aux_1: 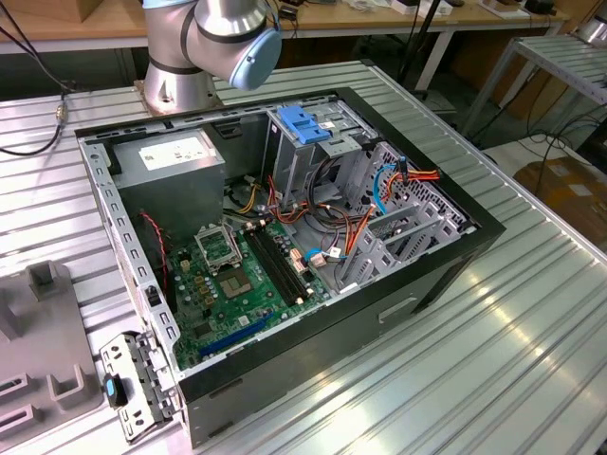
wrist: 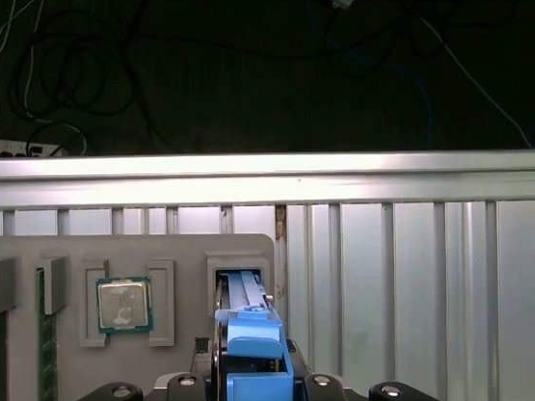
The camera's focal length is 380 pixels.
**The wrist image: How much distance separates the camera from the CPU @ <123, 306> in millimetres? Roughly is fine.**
Roughly 258 millimetres.

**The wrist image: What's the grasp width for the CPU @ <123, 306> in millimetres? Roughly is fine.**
Roughly 36 millimetres.

